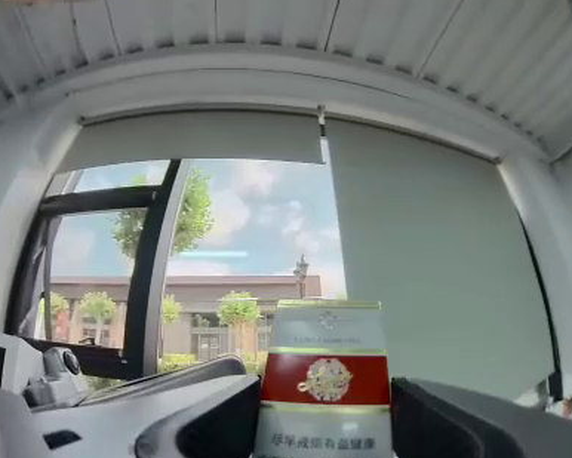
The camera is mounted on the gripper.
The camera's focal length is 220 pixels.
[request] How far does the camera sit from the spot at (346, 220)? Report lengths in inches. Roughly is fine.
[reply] 41
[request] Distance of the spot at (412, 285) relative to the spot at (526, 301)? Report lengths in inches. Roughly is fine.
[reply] 38
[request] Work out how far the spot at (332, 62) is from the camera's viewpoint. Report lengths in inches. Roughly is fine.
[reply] 50
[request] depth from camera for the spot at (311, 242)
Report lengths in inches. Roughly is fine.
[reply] 40
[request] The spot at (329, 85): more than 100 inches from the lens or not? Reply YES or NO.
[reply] NO.
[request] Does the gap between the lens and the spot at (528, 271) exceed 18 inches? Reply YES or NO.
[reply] YES.
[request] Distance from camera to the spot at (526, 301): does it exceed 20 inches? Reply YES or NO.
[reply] YES.
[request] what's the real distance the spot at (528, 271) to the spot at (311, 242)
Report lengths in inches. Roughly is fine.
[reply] 61
